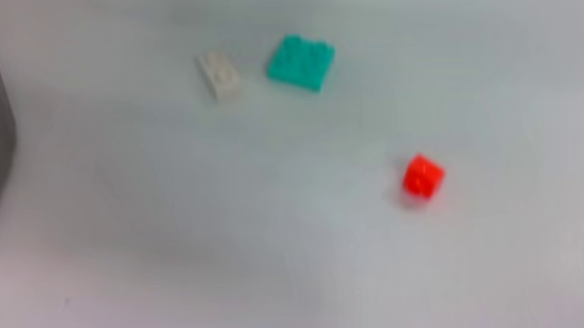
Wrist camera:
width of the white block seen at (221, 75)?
1.9 cm
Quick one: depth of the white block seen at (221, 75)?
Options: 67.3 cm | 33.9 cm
33.9 cm
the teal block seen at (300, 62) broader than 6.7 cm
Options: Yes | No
No
